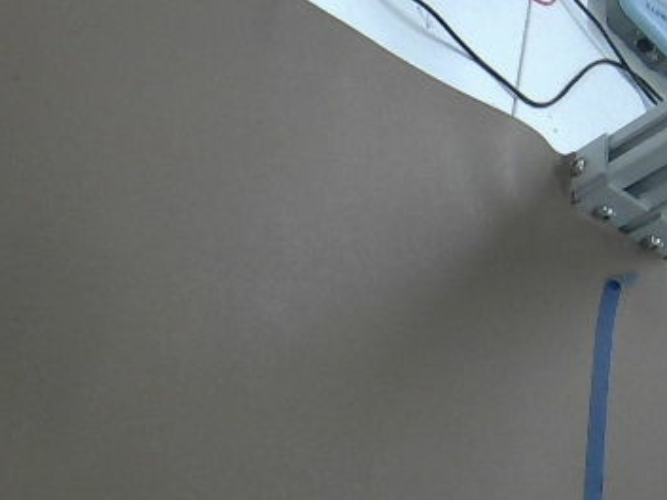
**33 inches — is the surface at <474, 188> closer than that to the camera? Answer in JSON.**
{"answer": true}

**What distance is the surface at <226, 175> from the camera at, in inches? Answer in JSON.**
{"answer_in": 13.4}

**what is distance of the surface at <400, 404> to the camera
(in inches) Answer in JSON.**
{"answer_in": 13.4}

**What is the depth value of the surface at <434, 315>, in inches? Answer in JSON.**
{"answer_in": 14.4}

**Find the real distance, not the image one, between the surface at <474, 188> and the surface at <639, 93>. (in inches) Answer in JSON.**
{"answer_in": 14.3}

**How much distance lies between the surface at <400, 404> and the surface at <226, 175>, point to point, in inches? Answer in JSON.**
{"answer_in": 4.4}

